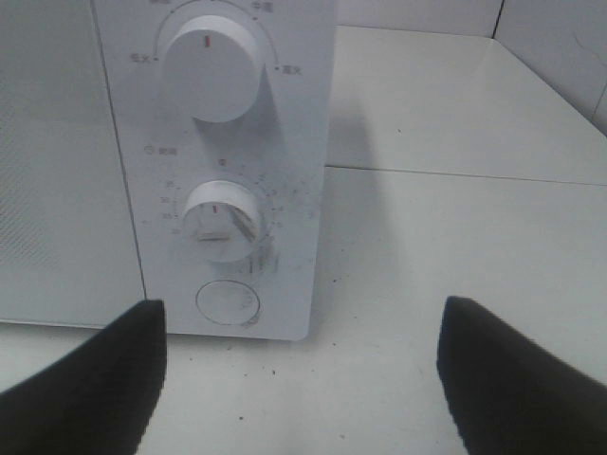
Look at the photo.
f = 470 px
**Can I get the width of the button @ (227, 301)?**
1.4 in

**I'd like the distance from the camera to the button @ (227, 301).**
10.6 in

